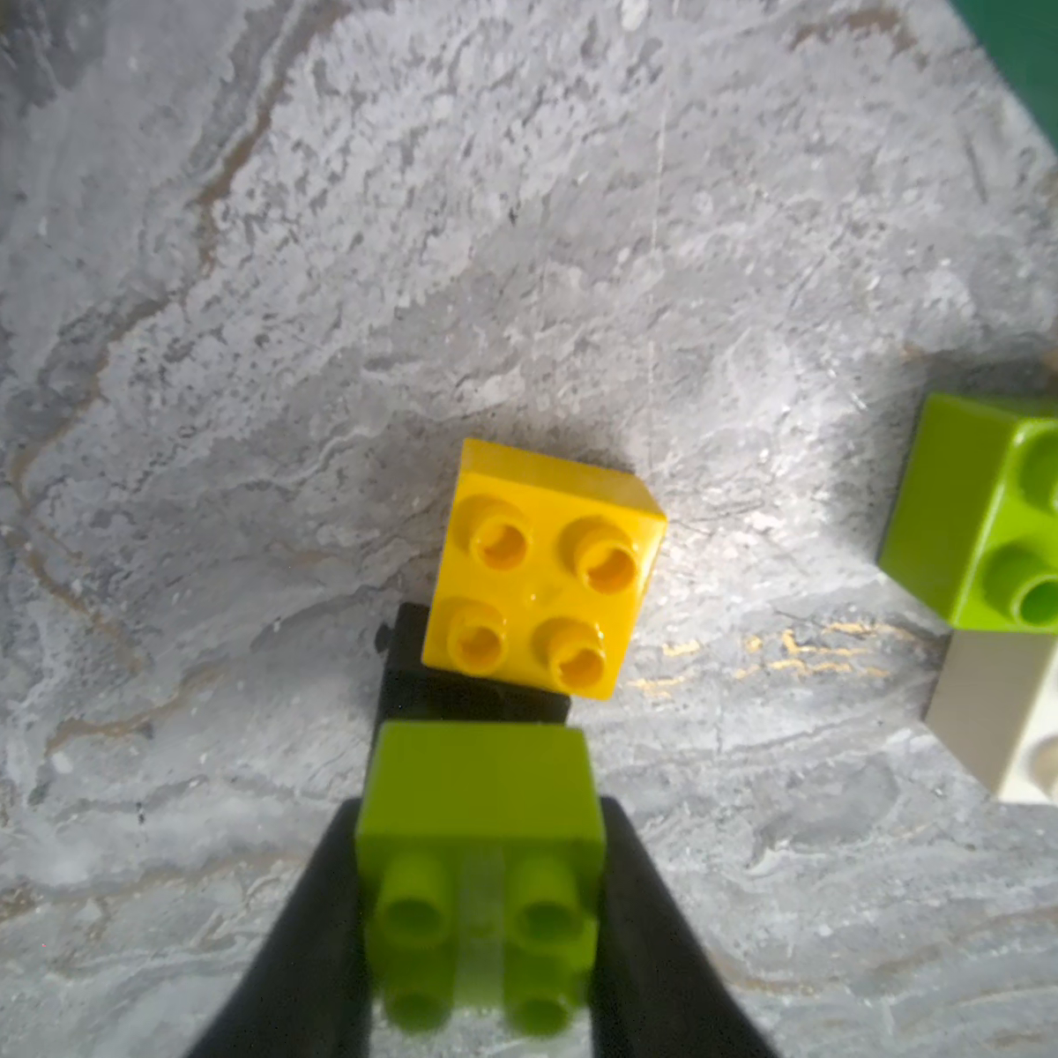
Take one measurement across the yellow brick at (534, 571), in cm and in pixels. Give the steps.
True size ≈ 2.9 cm
Edge pixels: (444, 551), (643, 595)
Apparent size = √((643 − 444)² + (595 − 551)²) = 204 px
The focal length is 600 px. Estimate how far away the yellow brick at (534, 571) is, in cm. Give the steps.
Depth = focal length × true size ÷ apparent size = 600 × 2.9 ÷ 204 = 8.5 cm
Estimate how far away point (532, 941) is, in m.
0.071
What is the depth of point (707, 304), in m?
0.097
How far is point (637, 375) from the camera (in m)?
0.100
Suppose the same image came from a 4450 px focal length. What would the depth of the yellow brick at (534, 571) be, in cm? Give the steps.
Depth = focal length × true size ÷ apparent size = 4450 × 2.9 ÷ 204 = 63.3 cm
